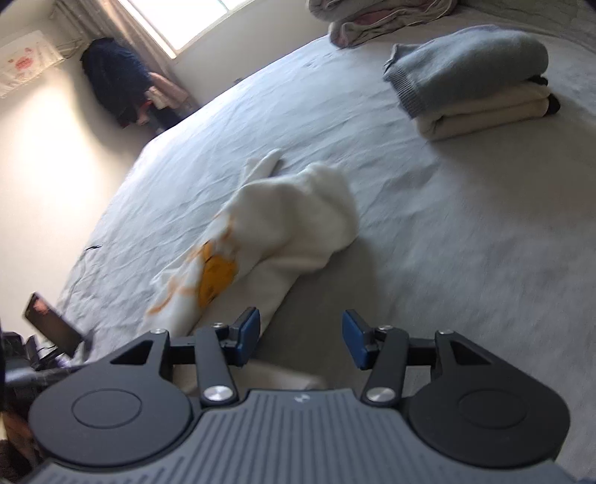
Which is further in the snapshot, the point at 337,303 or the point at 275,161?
the point at 275,161

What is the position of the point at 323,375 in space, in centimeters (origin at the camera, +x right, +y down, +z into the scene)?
(1.7, 9.9, 19.9)

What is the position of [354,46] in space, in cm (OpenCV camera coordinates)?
(17.1, -64.1, 69.9)

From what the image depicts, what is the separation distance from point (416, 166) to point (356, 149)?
0.331 ft

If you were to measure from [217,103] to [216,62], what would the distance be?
50.64 inches

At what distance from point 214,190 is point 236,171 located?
0.06 metres

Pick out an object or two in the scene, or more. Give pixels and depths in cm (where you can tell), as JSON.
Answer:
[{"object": "phone", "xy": [51, 324]}, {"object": "sweatshirt", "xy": [298, 220], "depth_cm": 21.3}, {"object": "bed", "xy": [465, 260], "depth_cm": 19.1}, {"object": "bundled quilt", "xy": [376, 14]}]

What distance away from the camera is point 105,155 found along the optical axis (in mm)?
1882

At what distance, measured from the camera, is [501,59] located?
0.569 feet

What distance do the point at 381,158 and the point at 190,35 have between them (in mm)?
2656

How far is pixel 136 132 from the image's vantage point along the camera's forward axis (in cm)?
220.5

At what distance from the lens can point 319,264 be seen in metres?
0.24

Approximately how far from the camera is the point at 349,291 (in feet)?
0.77

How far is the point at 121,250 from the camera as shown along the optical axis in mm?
669

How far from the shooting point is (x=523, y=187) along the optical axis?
0.19m

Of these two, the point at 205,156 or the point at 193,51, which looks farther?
the point at 193,51

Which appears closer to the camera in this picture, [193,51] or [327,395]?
[327,395]

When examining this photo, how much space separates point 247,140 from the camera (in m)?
0.60
